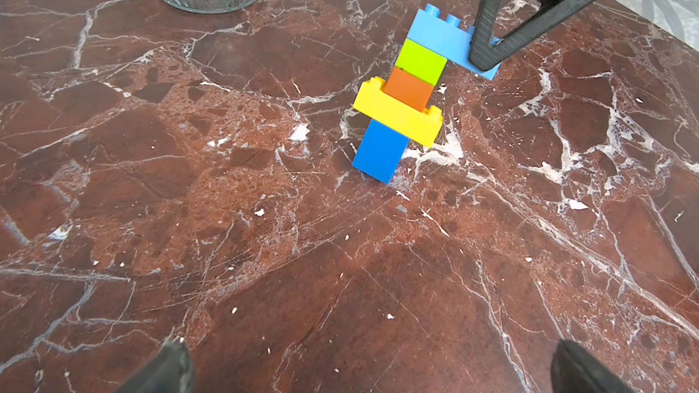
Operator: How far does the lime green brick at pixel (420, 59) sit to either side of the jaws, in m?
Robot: Right by 0.034 m
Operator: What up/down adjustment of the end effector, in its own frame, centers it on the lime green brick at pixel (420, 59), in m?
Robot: Up by 0.031 m
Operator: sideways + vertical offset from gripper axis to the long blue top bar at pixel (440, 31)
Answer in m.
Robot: Right by 0.047 m / up by 0.048 m
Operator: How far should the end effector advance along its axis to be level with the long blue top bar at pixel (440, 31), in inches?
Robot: 7.5 in
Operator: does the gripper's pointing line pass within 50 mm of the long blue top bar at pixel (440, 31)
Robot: No
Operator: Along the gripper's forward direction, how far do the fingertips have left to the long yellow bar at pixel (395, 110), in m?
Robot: 0.187 m
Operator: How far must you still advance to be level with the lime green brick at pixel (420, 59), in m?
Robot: 0.187 m
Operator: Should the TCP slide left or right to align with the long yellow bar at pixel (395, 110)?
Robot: Right
